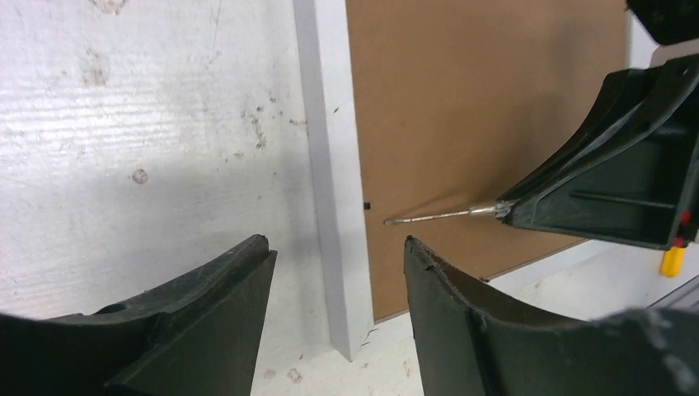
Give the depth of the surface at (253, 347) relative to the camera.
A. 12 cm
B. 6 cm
A
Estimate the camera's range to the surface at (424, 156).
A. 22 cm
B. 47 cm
A
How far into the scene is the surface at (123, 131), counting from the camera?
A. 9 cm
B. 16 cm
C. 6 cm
B
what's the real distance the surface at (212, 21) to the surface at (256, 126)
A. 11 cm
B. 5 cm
B
